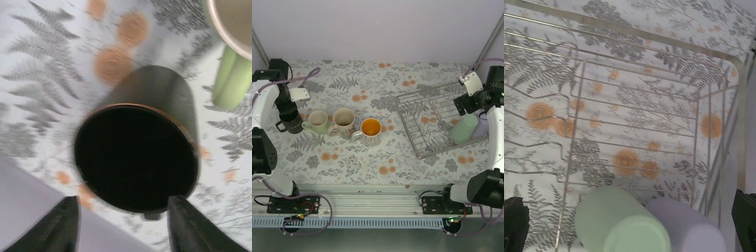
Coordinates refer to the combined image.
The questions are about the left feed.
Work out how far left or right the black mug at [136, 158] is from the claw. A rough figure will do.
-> right 12 millimetres
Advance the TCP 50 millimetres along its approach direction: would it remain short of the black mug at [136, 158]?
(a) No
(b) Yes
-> b
